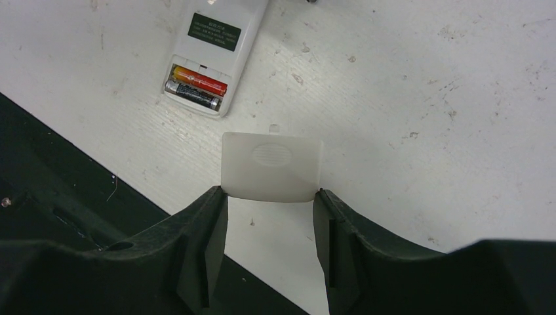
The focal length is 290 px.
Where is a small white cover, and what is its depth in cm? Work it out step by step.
Location: (272, 167)
Endpoints: (221, 165), (320, 171)
Span in pixels = √((320 − 221)² + (171 − 165)²) = 99 px
Physical span ≈ 4.8 cm
Distance = focal length × physical span / span in pixels = 290 × 4.8 / 99 = 14.1 cm
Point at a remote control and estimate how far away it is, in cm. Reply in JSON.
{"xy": [219, 36], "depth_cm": 20.8}
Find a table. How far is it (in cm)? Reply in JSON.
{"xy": [426, 98], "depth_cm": 22.4}
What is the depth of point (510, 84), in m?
0.220
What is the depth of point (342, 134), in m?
0.231
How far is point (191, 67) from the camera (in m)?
0.215
